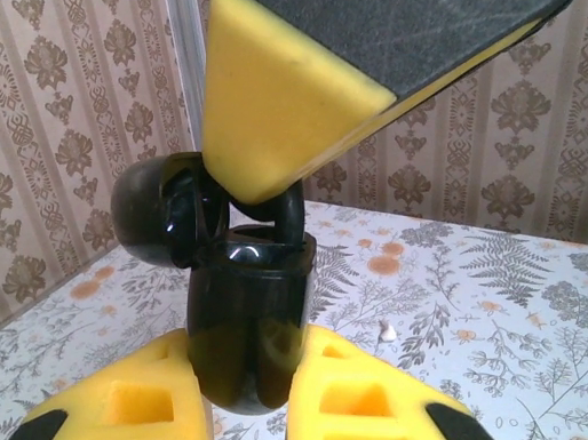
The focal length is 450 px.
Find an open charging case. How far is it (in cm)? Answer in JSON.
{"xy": [245, 319], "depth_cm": 7.6}
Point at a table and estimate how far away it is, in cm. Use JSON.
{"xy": [462, 297], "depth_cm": 51.0}
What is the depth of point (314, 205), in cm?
75.5
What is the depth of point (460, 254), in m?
0.581
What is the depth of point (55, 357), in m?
0.515
